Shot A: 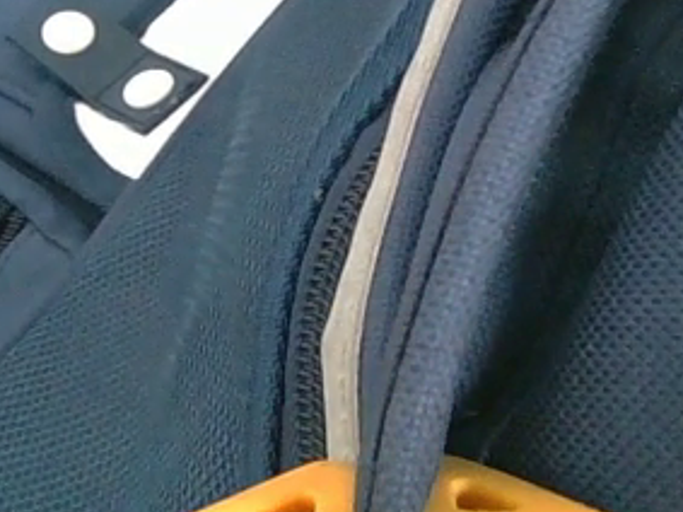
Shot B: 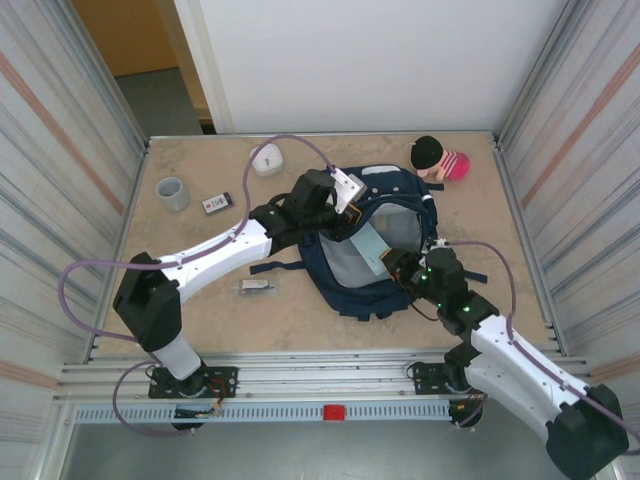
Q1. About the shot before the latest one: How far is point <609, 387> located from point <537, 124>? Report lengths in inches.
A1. 1 inch.

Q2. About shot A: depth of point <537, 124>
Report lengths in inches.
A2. 3 inches.

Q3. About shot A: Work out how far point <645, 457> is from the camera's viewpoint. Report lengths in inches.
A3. 3 inches.

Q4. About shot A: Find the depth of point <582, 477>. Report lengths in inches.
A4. 3 inches.

